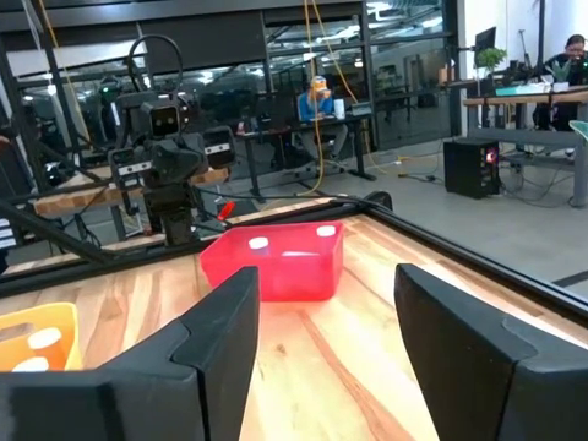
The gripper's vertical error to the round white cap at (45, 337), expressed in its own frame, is 19.2 cm down.
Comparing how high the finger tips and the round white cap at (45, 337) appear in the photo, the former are higher.
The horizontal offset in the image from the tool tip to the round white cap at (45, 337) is 26.0 cm left.
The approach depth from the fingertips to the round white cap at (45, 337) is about 22.8 cm.
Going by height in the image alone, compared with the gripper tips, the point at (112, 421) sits lower.
